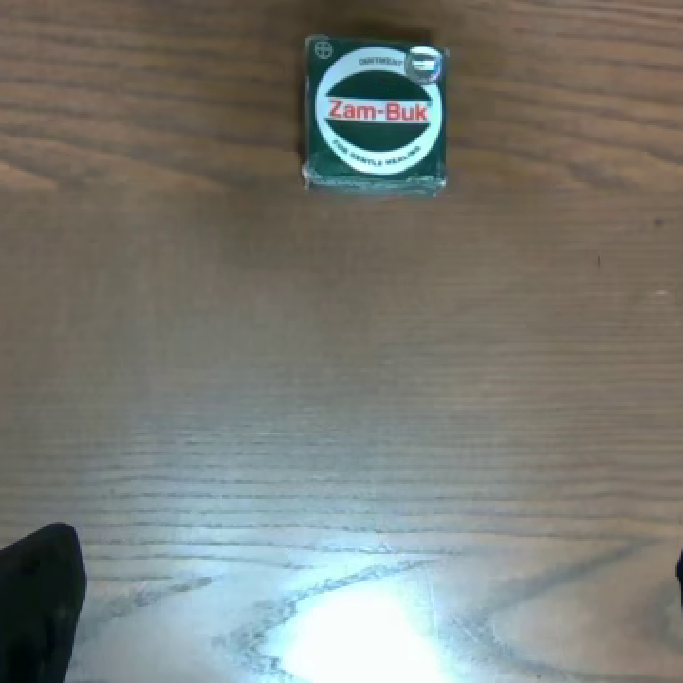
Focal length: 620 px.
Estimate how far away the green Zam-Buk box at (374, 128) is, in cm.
27.2
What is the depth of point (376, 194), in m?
0.295
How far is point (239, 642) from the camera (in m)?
0.293
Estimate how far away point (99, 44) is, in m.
0.278
